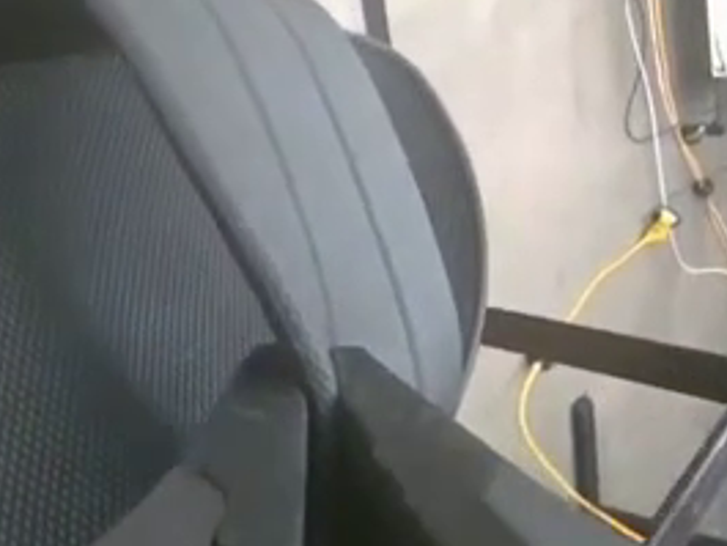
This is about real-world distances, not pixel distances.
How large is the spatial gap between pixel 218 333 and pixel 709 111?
3335mm

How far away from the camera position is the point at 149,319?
0.138m

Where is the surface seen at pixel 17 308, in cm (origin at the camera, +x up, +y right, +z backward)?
(-0.5, -5.3, -13.0)

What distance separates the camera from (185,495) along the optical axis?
0.225 ft

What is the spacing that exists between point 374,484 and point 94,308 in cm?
7.3

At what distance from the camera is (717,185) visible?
3.525 metres

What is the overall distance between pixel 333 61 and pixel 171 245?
3.9cm

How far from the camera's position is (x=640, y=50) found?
2919 mm

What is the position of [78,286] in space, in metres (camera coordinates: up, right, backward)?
(-0.002, -0.045, -0.135)

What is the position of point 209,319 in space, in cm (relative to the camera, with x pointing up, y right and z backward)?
(-0.7, -2.5, -14.2)

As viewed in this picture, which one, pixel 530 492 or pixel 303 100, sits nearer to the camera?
pixel 530 492

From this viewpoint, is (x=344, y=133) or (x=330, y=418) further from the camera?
(x=344, y=133)

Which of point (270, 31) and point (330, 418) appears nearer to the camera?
point (330, 418)

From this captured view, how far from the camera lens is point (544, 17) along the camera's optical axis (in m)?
2.436

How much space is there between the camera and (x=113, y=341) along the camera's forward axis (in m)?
0.135

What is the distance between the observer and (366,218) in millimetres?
128

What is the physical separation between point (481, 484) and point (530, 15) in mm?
2425

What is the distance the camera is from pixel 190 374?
0.137 metres

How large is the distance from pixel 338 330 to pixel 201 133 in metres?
0.030

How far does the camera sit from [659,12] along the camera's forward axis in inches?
116.91

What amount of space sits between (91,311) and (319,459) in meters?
0.060
